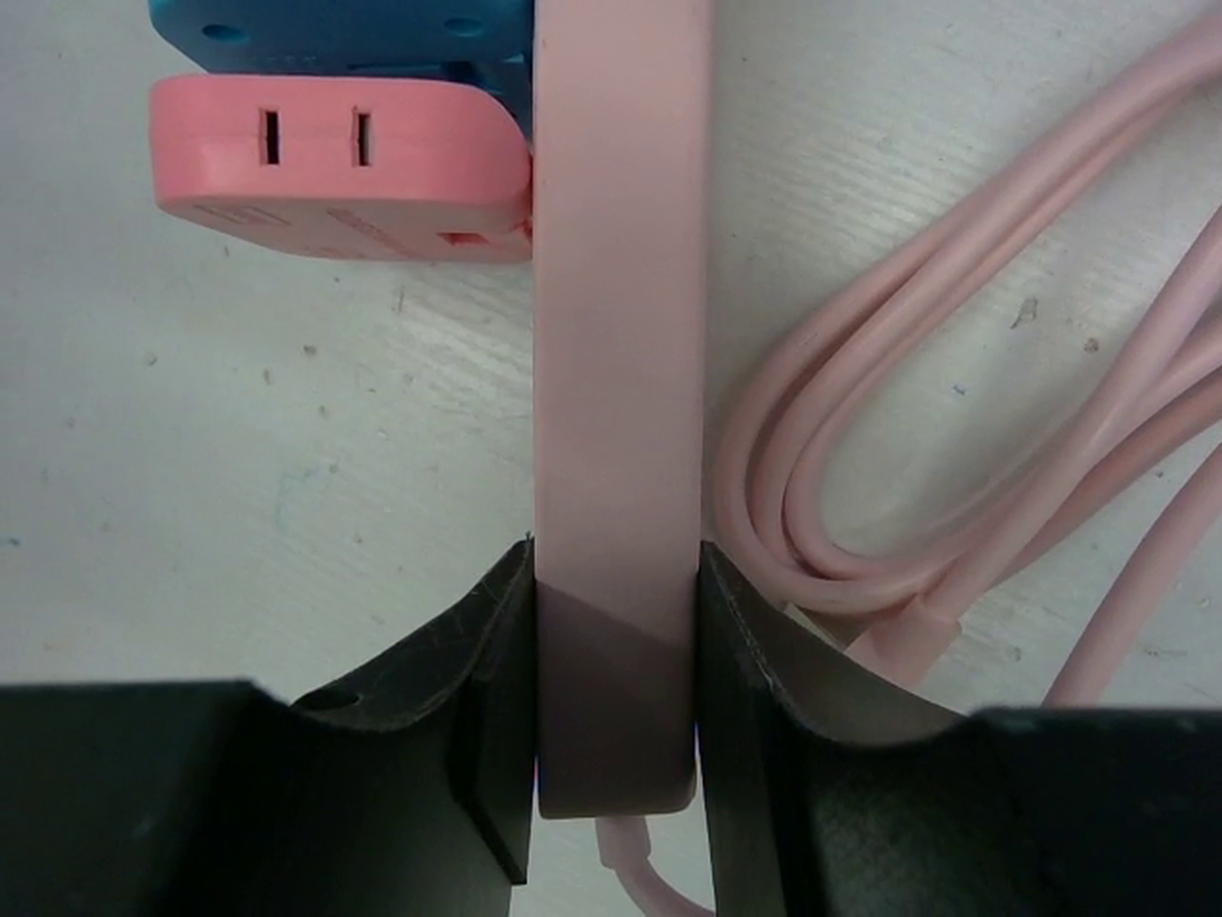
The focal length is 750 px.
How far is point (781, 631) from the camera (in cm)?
9.8
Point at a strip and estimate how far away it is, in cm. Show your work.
Location: (617, 344)
Opposite edges: (535, 407), (701, 409)
Span in the image = √((701 - 535)² + (409 - 407)²) = 166 px
Real span ≈ 2.6 cm
Distance = focal length · real span / span in the image = 750 · 2.6 / 166 = 11.7 cm
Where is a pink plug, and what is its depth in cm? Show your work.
Location: (333, 165)
Opposite edges: (152, 164), (532, 171)
Span in the image = √((532 - 152)² + (171 - 164)²) = 380 px
Real span ≈ 5.4 cm
Distance = focal length · real span / span in the image = 750 · 5.4 / 380 = 10.7 cm
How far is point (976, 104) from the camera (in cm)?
15.0
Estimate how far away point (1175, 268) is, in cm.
14.9
